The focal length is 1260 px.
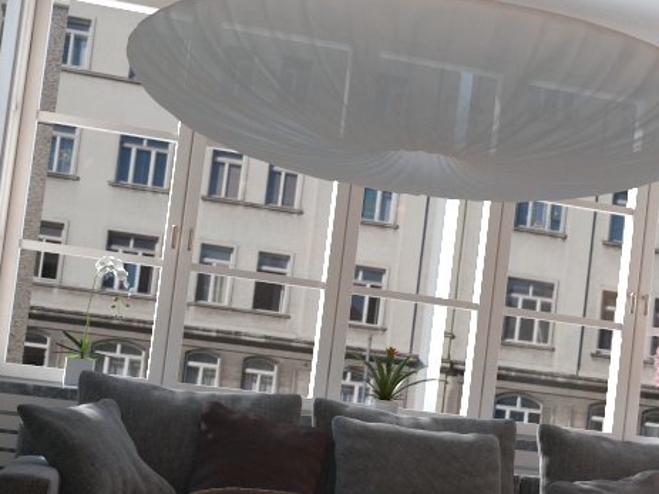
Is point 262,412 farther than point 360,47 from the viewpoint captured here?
Yes

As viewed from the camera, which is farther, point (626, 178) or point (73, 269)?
point (73, 269)

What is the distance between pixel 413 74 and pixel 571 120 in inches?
14.3

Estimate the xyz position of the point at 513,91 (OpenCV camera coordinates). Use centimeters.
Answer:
(37, -31, 254)

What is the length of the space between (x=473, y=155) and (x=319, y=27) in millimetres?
567

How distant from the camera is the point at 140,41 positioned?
2.87m

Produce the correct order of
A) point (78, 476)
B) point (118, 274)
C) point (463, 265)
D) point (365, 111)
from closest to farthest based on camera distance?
1. point (365, 111)
2. point (78, 476)
3. point (118, 274)
4. point (463, 265)

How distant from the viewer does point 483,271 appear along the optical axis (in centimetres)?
555

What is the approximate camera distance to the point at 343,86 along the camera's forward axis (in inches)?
103

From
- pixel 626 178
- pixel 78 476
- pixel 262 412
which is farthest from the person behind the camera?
pixel 262 412

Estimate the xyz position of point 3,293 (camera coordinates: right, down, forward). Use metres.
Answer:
(-1.30, 0.20, 5.19)

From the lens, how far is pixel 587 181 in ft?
9.96

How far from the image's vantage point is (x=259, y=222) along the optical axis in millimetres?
61026

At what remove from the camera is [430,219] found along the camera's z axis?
5936 centimetres

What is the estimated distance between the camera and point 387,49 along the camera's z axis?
8.16ft

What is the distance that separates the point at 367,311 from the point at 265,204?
23.7 ft

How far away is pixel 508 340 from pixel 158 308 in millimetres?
50852

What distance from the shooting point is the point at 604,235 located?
54960 millimetres

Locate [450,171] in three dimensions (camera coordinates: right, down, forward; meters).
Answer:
(0.31, -0.19, 3.22)

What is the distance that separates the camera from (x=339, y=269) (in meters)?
5.44

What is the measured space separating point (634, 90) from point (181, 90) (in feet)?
3.36

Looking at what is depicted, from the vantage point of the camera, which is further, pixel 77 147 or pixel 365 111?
pixel 77 147

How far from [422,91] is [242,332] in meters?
58.0
